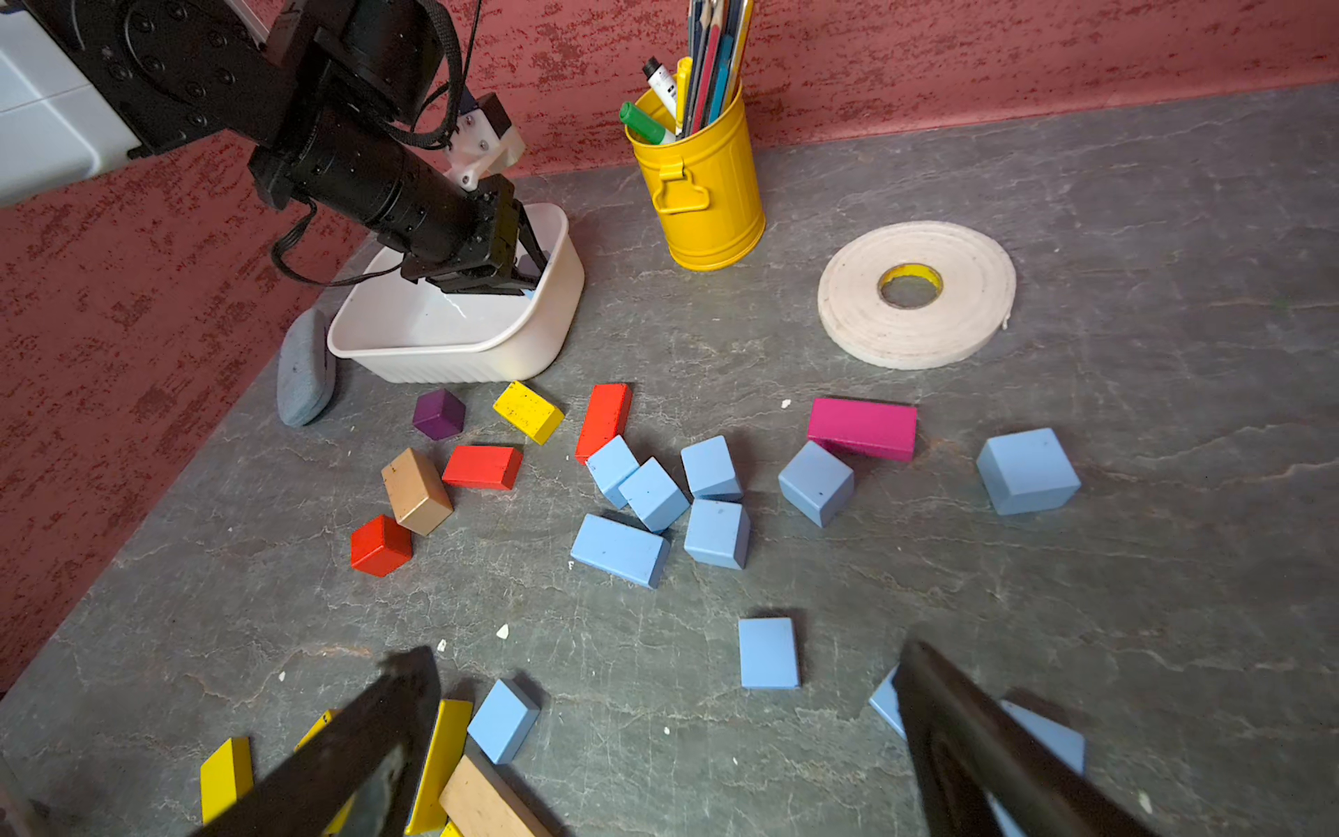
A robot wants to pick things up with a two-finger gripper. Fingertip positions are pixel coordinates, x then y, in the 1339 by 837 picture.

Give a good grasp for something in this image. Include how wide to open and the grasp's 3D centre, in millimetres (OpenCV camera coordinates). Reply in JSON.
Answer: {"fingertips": [[476, 503], [497, 443]], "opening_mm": 50, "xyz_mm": [-142, 47, 383]}

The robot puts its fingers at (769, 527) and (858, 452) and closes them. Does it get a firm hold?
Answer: Yes

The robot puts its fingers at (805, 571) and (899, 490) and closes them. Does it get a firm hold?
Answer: No

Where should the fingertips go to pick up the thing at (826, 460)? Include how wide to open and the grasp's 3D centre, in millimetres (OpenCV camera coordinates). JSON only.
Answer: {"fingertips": [[787, 525], [845, 458]], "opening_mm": 53, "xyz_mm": [94, 46, 285]}

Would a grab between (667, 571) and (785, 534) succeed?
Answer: Yes

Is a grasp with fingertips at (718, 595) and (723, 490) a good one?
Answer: No

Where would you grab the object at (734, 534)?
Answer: [[682, 534], [765, 548]]

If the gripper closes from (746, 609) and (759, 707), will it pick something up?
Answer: Yes

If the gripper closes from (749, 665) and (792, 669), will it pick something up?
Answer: No

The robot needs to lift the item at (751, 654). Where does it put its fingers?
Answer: [[725, 656], [818, 654]]

